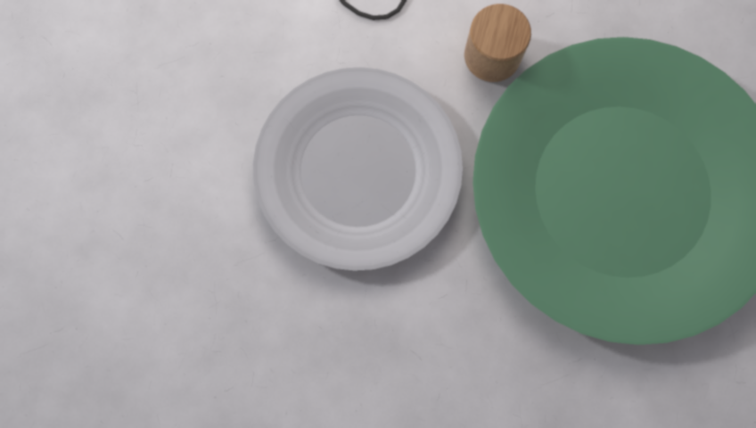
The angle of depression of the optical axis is 79°.
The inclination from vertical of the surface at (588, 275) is 70°.
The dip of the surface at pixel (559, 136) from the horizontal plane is 1°.
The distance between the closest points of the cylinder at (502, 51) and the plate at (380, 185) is 1.5 inches.
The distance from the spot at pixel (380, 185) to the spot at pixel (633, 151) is 7.3 inches.
